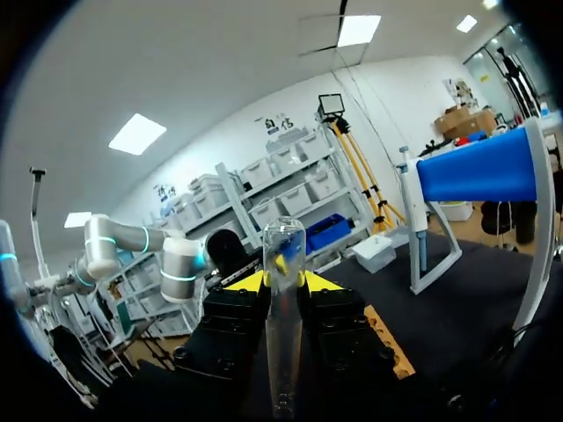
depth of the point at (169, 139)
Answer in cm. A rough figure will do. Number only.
214
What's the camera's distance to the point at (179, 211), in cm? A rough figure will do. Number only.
196
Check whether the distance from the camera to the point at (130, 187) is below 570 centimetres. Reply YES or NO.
YES.
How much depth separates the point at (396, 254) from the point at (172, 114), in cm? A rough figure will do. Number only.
125
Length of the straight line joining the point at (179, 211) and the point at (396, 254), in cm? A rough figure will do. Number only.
218
